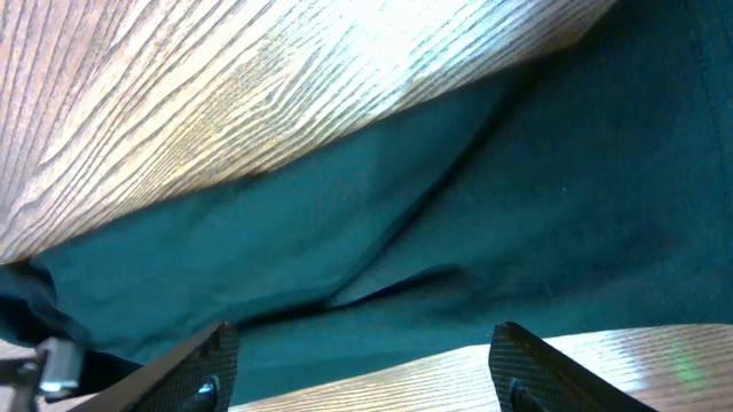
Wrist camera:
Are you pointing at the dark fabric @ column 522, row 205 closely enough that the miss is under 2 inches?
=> No
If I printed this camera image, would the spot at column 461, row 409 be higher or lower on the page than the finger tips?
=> Lower
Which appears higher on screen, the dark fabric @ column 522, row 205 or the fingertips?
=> The dark fabric @ column 522, row 205
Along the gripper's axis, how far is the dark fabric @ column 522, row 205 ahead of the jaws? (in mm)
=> 78 millimeters
